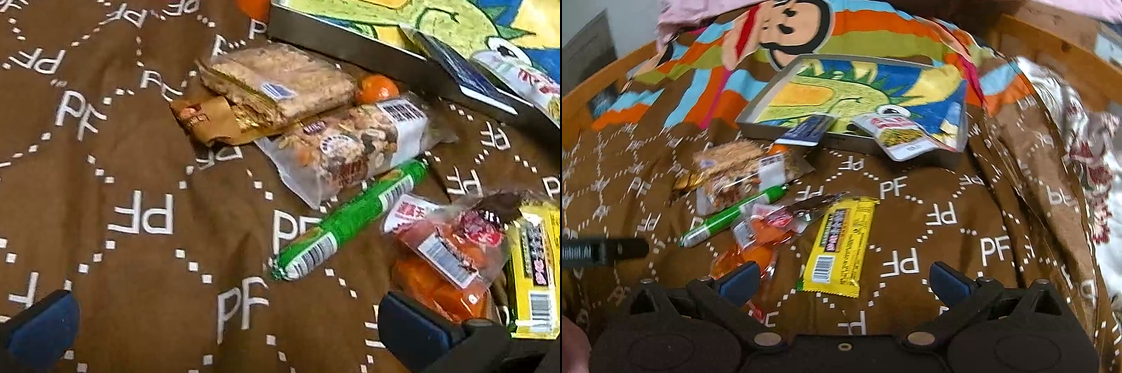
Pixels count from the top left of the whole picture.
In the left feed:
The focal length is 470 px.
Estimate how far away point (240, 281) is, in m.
0.216
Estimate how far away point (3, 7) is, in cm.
29.5
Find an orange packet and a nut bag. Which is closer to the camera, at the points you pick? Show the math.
Orange packet: pixel (448, 258), depth ≈ 22.5 cm
Nut bag: pixel (352, 144), depth ≈ 26.9 cm
Compare the depths: 22.5 < 26.9
Answer: orange packet
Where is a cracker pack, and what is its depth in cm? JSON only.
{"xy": [276, 80], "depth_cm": 29.9}
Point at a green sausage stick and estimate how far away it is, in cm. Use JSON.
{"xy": [347, 219], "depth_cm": 25.2}
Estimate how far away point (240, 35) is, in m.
0.369
